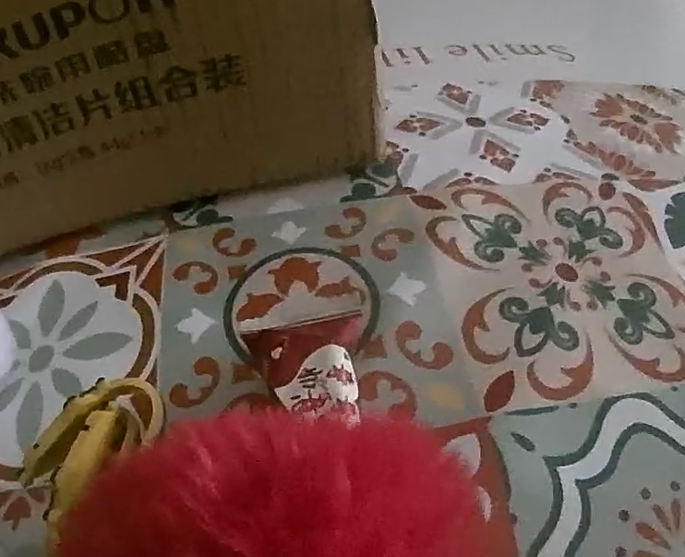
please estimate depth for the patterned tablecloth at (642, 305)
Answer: 17.6 cm
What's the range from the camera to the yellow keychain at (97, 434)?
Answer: 13.2 cm
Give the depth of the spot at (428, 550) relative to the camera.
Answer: 7.0 cm
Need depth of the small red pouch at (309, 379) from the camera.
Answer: 14.0 cm
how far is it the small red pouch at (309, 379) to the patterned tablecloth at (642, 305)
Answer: 11.8 cm
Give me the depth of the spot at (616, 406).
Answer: 15.0 cm
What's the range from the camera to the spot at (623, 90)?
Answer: 28.5 cm
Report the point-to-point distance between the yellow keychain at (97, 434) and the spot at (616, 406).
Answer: 14.5 cm
